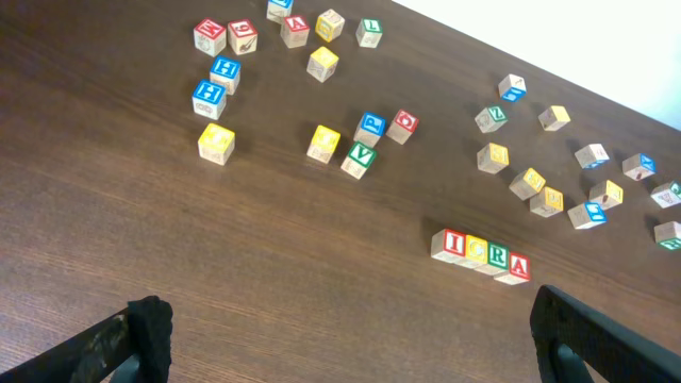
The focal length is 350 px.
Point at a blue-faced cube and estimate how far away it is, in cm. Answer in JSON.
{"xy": [209, 99], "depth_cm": 40.0}
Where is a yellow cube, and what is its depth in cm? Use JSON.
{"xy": [327, 137], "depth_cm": 42.3}
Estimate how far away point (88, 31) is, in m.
0.427
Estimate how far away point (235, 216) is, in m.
0.382
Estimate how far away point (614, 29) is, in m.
0.594
